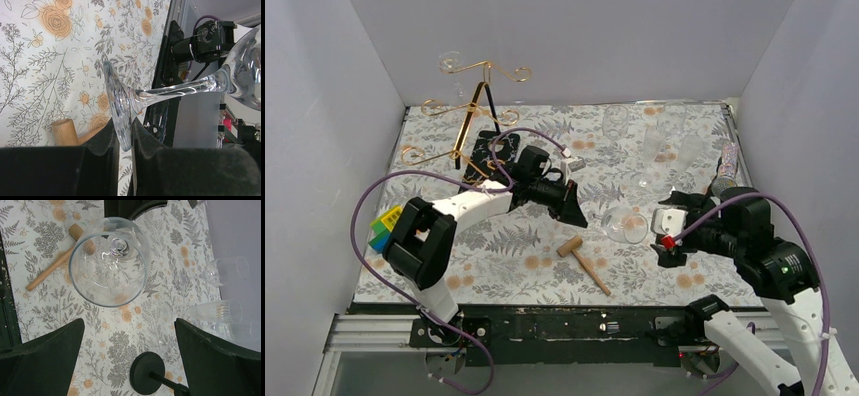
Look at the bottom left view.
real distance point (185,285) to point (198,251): 0.16 m
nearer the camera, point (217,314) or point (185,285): point (217,314)
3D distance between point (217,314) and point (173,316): 0.17 m
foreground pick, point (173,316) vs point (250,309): point (173,316)
